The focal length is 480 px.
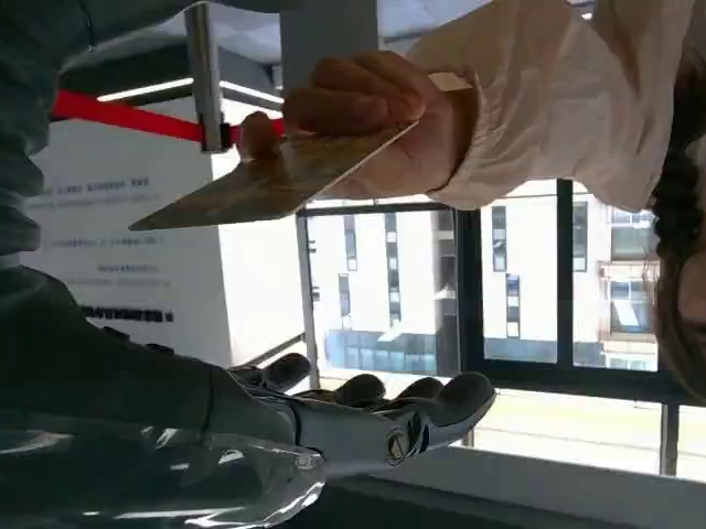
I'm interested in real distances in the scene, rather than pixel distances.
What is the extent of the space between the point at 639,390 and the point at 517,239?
4.073 feet

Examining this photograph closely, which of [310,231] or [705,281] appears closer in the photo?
[705,281]

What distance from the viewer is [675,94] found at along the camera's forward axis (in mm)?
562

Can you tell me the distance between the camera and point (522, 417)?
3.586 meters

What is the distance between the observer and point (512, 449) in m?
3.640

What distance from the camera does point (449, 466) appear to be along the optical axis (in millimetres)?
3176

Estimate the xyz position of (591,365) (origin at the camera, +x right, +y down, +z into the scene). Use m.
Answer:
(1.624, 0.687, 3.199)

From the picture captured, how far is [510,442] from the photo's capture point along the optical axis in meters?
3.648

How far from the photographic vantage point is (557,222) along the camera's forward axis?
10.552 feet

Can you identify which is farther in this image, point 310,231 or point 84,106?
point 310,231

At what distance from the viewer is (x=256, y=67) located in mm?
3186

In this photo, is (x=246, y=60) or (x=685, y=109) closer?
(x=685, y=109)

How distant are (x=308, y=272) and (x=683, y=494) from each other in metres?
2.848

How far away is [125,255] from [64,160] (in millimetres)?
821

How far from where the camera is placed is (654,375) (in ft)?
9.740

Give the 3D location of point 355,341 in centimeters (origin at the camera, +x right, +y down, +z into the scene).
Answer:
(2.5, 63.2, 393.5)

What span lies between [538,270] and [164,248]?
2.517 m

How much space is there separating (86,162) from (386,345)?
2.549 m

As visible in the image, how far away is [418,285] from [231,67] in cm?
200.2

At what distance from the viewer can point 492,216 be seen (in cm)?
338.6

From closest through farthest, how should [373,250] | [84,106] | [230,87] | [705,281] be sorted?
[705,281], [84,106], [230,87], [373,250]

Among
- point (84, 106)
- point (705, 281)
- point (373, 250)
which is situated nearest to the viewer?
point (705, 281)

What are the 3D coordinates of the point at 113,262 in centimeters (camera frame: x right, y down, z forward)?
(-164.0, -1.1, 328.2)
